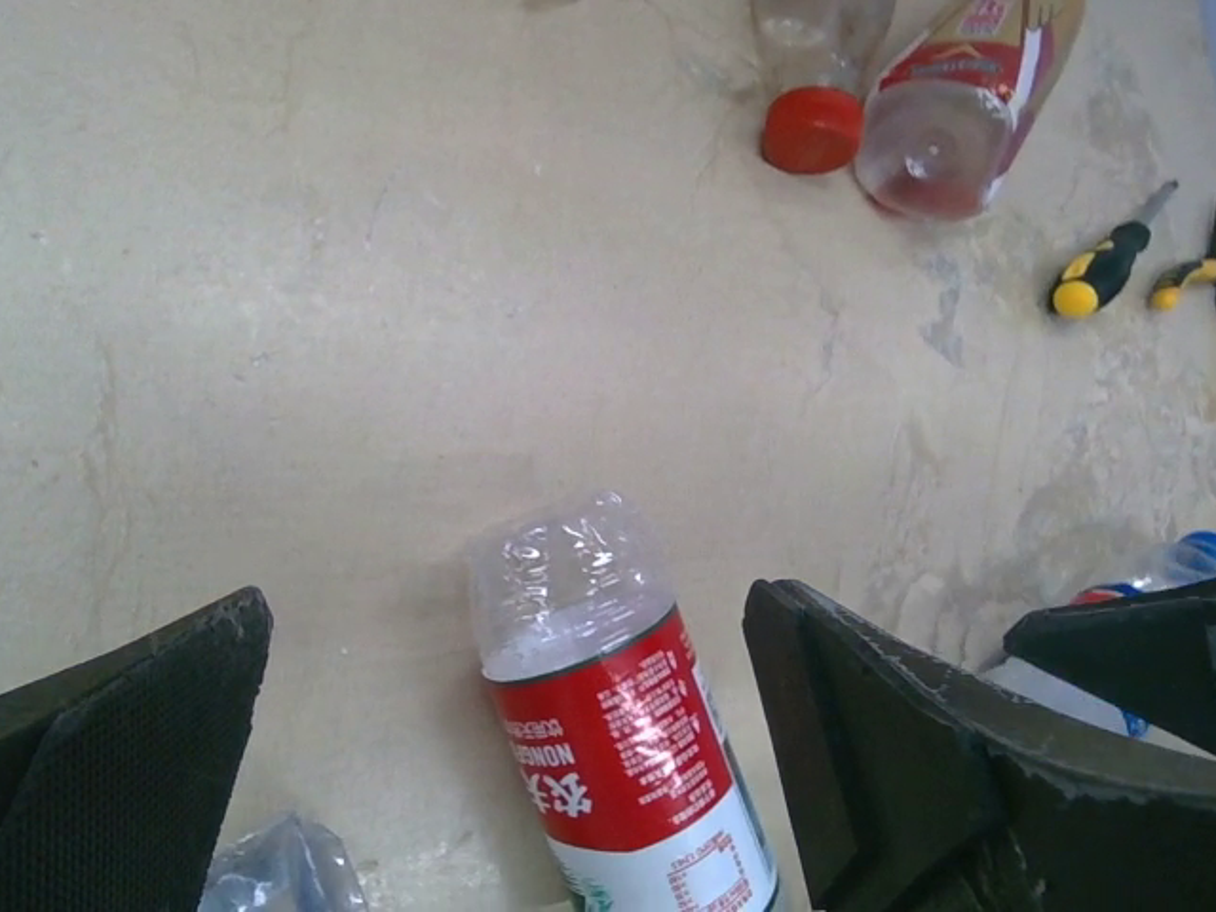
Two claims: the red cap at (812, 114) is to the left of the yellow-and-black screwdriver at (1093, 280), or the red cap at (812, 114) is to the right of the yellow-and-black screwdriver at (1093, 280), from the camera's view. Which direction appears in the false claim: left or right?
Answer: right
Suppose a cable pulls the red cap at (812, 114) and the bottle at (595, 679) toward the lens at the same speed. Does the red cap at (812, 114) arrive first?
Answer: no
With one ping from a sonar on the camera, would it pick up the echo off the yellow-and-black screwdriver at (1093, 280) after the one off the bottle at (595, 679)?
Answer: yes
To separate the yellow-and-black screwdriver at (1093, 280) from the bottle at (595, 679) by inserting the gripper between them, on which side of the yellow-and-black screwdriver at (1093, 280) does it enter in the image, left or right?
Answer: left
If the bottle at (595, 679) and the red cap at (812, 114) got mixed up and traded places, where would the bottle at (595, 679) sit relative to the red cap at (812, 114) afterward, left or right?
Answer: right
